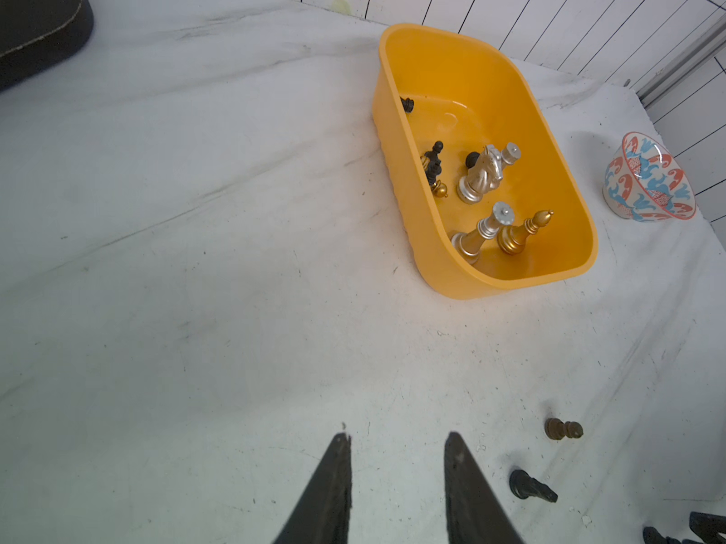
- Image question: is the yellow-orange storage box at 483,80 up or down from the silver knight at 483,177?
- Up
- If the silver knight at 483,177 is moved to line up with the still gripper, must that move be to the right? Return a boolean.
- False
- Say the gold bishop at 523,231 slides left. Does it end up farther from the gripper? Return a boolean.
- False
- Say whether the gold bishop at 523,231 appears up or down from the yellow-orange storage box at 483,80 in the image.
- Down
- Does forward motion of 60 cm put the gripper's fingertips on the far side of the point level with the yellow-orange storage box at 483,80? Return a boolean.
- True
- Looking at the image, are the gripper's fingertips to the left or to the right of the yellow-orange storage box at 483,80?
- Left
